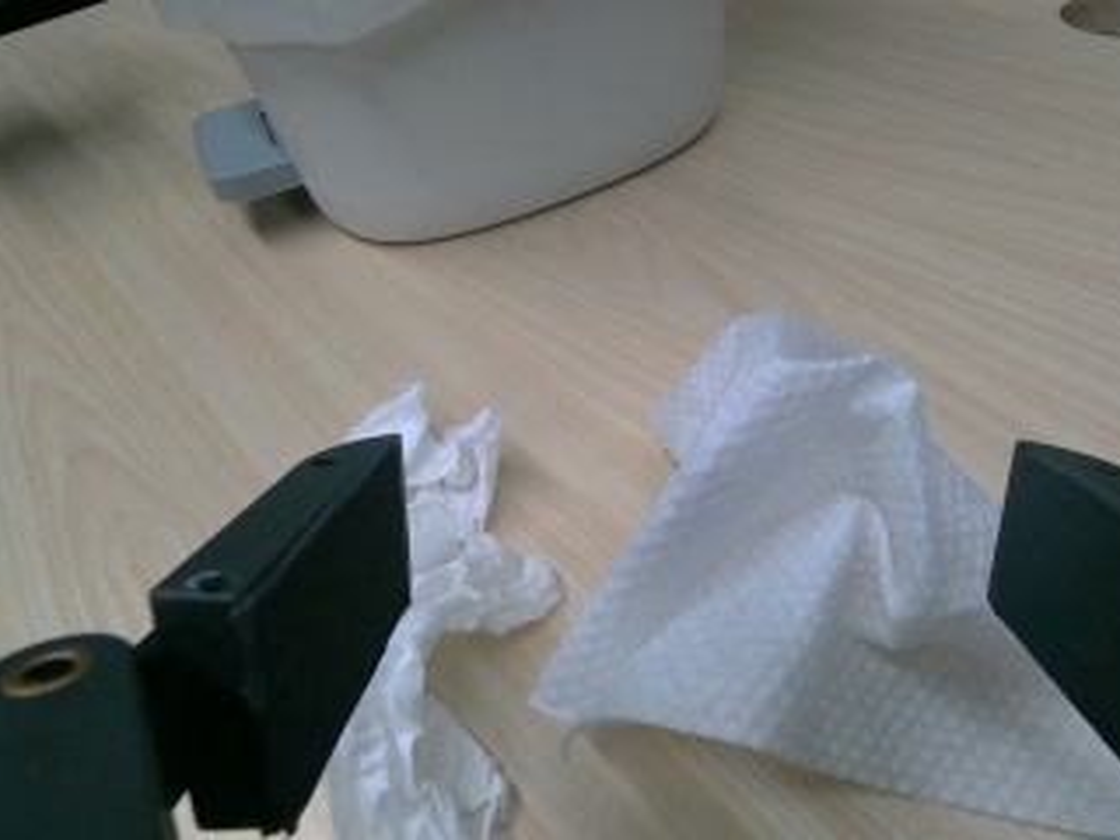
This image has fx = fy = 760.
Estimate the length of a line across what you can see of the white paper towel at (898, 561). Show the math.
Actual size ≈ 6.7 cm
Opposite edges: (850, 780), (927, 434)
Size in the image = √((927 - 850)² + (780 - 434)²) = 354 px
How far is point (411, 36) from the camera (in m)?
0.23
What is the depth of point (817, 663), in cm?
12.9
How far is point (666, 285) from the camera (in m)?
0.25
